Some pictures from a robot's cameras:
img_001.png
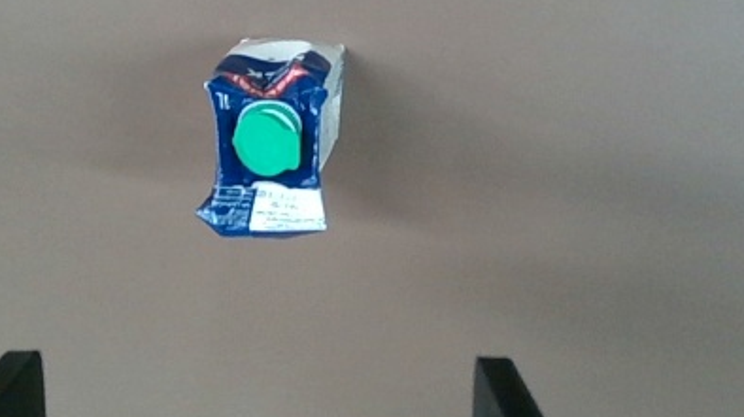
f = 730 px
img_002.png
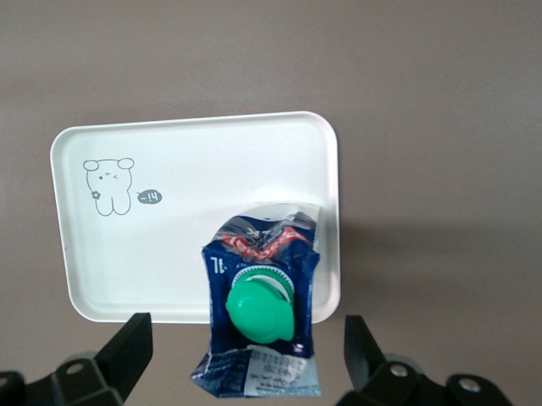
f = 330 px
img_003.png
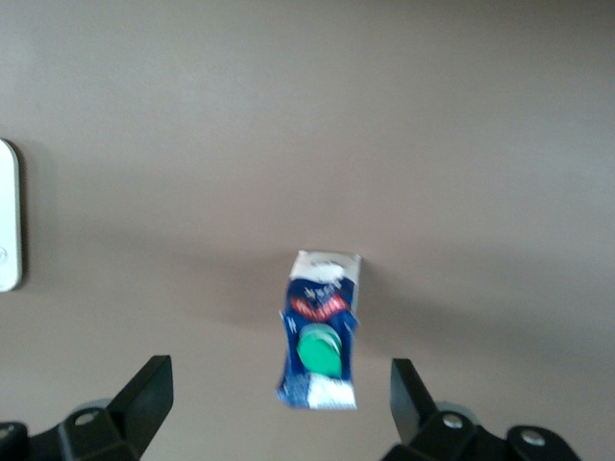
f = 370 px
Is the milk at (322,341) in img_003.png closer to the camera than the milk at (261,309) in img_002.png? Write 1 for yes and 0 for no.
0

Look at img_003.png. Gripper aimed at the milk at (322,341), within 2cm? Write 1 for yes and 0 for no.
0

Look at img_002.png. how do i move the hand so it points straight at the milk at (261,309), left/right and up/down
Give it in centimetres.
0.5 right, then 0.5 up

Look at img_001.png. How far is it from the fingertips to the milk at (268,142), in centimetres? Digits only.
16.7

